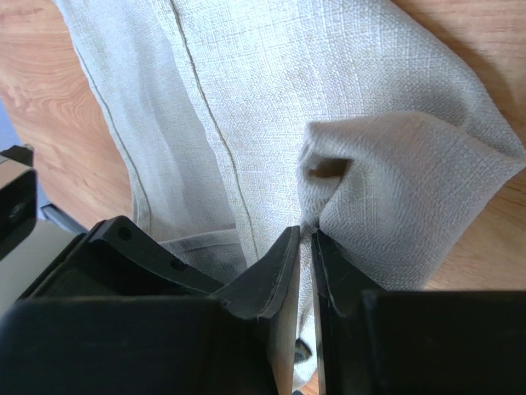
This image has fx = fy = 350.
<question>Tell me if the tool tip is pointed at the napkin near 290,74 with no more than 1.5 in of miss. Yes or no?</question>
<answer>No</answer>
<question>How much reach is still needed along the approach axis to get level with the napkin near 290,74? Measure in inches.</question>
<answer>Roughly 1.6 in</answer>
